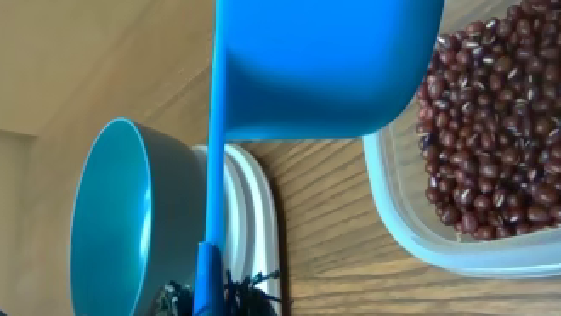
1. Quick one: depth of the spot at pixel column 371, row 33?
roughly 10.0 cm
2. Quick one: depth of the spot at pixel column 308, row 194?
roughly 38.1 cm
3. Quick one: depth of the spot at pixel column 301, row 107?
roughly 10.7 cm
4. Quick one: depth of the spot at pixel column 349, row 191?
roughly 35.0 cm
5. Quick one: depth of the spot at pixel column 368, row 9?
roughly 9.9 cm
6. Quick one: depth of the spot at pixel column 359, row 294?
roughly 33.2 cm
